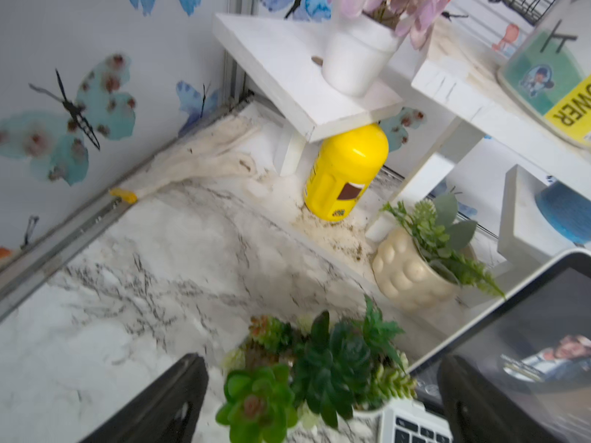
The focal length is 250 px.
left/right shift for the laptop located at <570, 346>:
Right 19 cm
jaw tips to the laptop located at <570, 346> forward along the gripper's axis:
7 cm
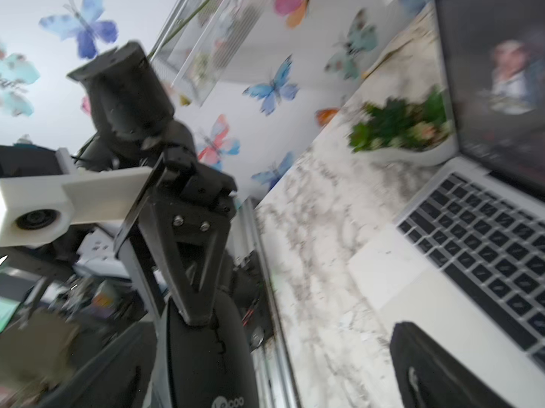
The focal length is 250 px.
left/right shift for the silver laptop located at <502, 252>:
Right 24 cm
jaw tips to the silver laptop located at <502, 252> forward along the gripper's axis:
15 cm
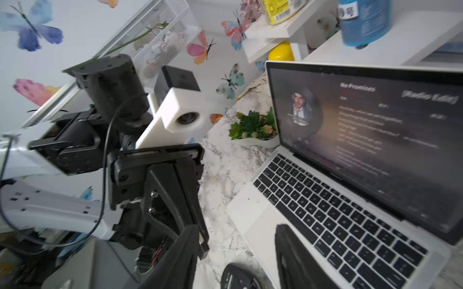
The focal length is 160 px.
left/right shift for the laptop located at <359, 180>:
Right 21 cm
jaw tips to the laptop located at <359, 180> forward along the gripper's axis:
16 cm
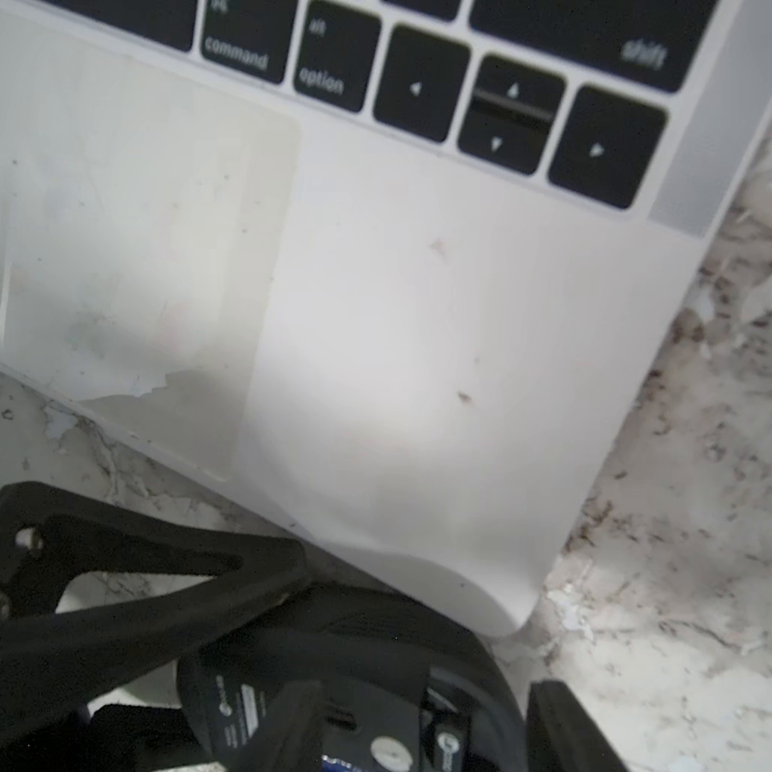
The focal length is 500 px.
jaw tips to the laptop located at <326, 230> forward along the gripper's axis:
6 cm
